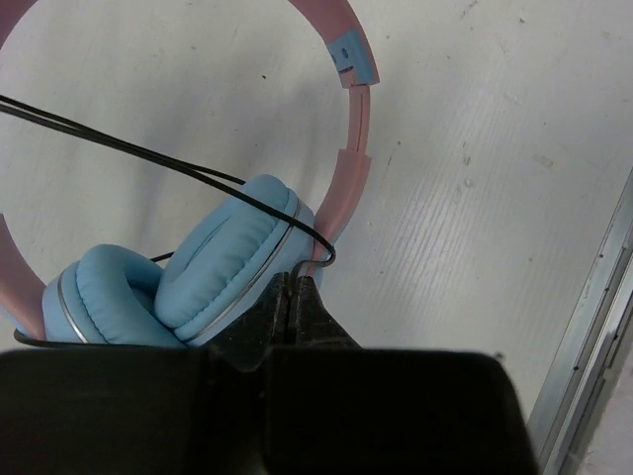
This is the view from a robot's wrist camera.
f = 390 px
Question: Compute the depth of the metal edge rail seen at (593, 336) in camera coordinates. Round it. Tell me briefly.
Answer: About 11 inches.

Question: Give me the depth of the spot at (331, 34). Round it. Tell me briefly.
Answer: Maybe 7 inches.

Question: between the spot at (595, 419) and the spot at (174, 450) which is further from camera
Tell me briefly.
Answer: I think the spot at (595, 419).

